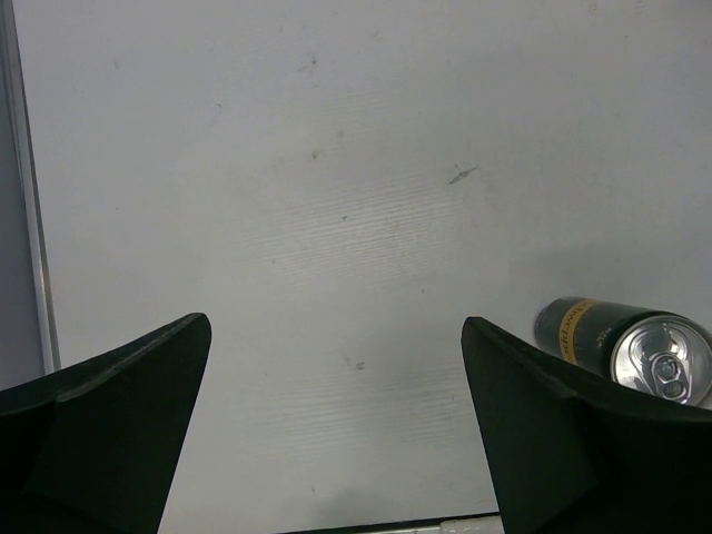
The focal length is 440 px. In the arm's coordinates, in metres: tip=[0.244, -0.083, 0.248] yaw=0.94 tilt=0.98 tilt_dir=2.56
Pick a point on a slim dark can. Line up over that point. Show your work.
Slim dark can: pixel (653, 350)
Going straight down, the gripper lands at: (366, 317)
Gap right in the picture ~ 0.151 m
Gap up in the picture ~ -0.016 m
Picture right, in the arm's axes = (cos(yaw), sin(yaw)) = (cos(0.94), sin(0.94)) = (0.590, 0.808)
Picture up, in the arm's axes = (-sin(yaw), cos(yaw)) = (-0.808, 0.590)
Move = gap right * picture right + gap up * picture up = 0.151 * (0.590, 0.808) + (-0.016) * (-0.808, 0.590) = (0.102, 0.113) m
Goal = tip + move = (0.244, -0.083) + (0.102, 0.113) = (0.346, 0.030) m
Length of the move = sqrt(0.102**2 + 0.113**2) = 0.152 m
Lined up already (within 0.02 m)? 0.152 >= 0.02, so no
